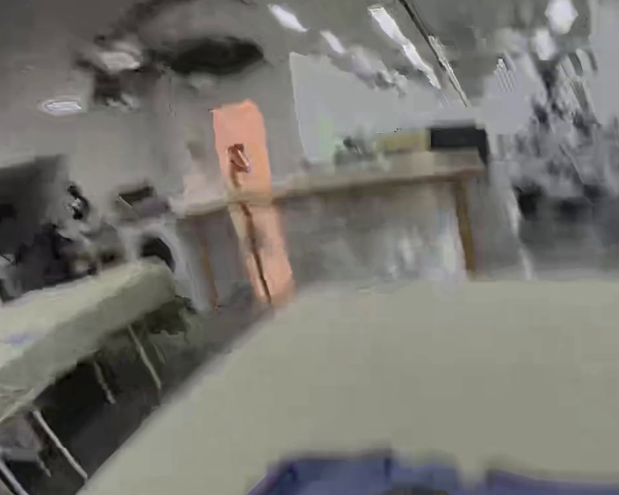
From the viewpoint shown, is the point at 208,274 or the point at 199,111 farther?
the point at 199,111

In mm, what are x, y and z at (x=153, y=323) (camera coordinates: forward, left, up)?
(1849, 829, -353)

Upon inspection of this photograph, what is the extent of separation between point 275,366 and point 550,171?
3.701 m

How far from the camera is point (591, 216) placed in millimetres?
2892

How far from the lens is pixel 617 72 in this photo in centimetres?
381.5

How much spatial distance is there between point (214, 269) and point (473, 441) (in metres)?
2.297

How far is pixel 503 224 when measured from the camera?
314.3 centimetres

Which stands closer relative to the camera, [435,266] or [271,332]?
[271,332]

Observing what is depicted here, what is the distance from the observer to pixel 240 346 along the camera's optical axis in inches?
33.48

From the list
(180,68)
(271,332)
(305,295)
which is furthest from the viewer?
(180,68)

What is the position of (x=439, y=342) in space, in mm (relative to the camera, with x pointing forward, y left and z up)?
(640, -236, -174)

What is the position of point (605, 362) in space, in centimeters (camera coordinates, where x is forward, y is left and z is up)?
(43.6, -46.2, -16.9)

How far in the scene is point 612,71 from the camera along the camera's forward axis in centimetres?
386.7

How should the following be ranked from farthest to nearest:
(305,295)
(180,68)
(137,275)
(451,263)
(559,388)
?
1. (180,68)
2. (451,263)
3. (137,275)
4. (305,295)
5. (559,388)

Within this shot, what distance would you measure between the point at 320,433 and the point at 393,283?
1.923 ft

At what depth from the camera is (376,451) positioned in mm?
421

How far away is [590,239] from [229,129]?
6909mm

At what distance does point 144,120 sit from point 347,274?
6608mm

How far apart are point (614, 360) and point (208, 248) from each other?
2.345 meters

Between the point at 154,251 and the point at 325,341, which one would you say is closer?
the point at 325,341

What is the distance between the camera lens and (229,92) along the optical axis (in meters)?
7.348

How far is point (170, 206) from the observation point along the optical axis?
2307 mm

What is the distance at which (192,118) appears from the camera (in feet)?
24.872
